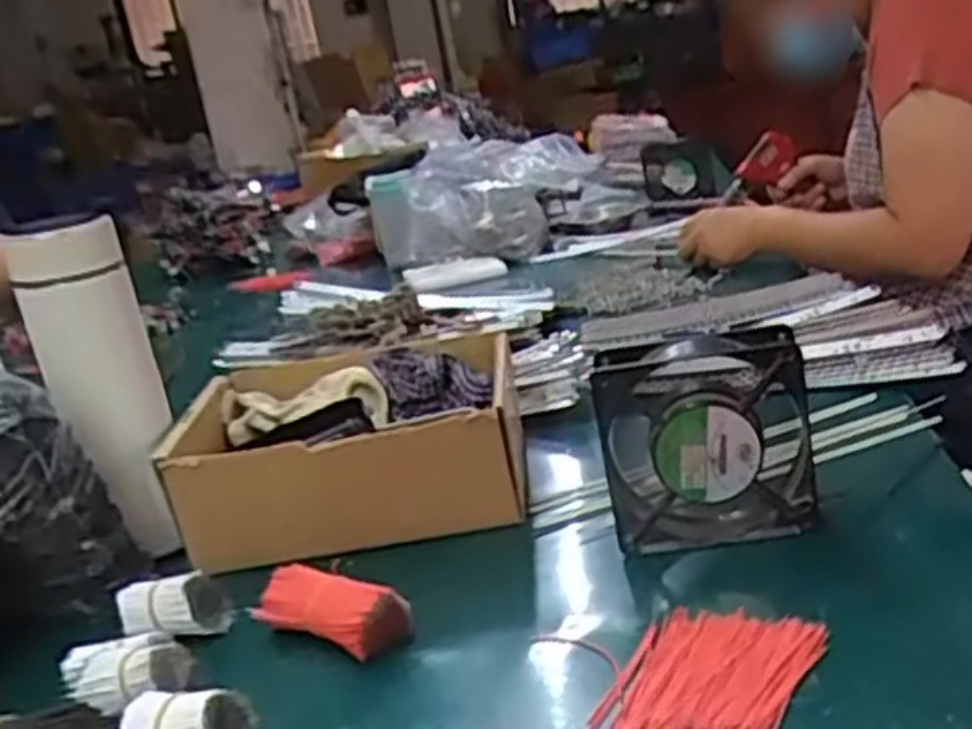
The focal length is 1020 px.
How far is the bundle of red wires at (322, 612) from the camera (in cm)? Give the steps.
Endpoints: (268, 581), (410, 637)
Real size ≈ 8.3 cm
Size in the image = √((410 − 268)² + (637 − 581)²) = 153 px
Distance from the camera = focal length × real size / size in the image = 1020 × 8.3 / 153 = 55.3 cm
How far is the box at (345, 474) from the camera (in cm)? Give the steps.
Endpoints: (158, 477), (520, 420)
Real size ≈ 25.2 cm
Size in the image = √((520 − 158)² + (477 − 420)²) = 366 px
Distance from the camera = focal length × real size / size in the image = 1020 × 25.2 / 366 = 70.2 cm
